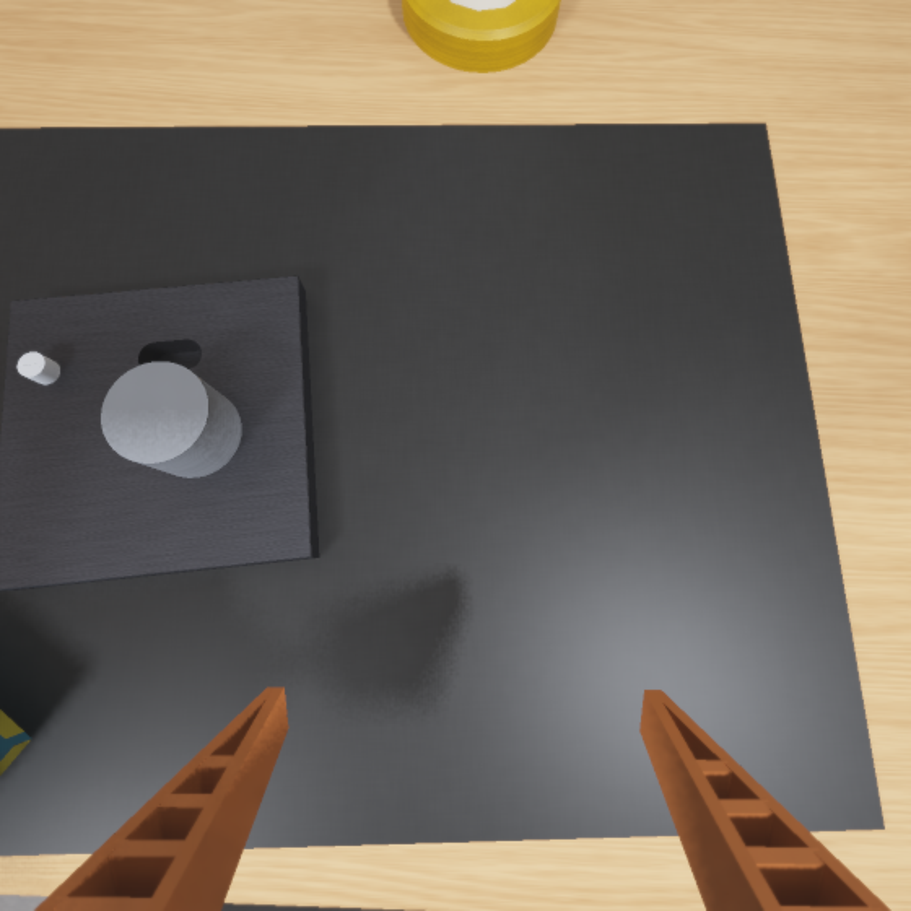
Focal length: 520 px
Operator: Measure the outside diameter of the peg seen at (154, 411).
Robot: roughly 4 centimetres
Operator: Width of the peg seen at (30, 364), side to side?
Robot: roughly 1 centimetre
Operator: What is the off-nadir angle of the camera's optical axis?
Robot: roughly 12 deg
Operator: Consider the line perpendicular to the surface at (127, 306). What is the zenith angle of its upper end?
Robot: roughly 0 deg
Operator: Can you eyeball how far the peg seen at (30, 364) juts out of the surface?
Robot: roughly 1 centimetre
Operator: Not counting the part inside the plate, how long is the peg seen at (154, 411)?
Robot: roughly 3 centimetres
